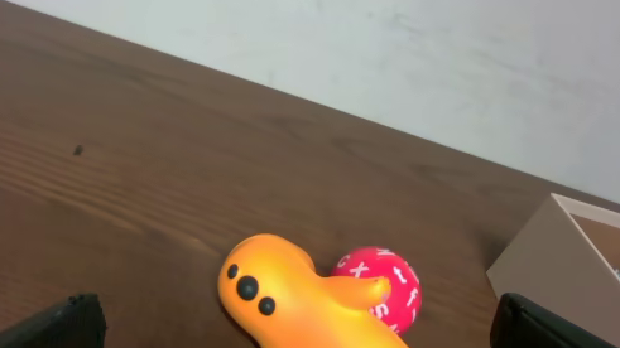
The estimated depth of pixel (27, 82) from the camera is 41.3 centimeters.
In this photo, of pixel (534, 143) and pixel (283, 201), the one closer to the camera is pixel (283, 201).
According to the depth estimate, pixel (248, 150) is 44.7 centimeters from the camera.
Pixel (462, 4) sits 52.2 centimeters from the camera.
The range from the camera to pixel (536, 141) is 62.3 centimeters.
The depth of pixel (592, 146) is 62.3 centimeters.
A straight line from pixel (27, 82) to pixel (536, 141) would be 66.9 centimeters long.
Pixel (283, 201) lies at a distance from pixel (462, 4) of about 34.9 centimeters.
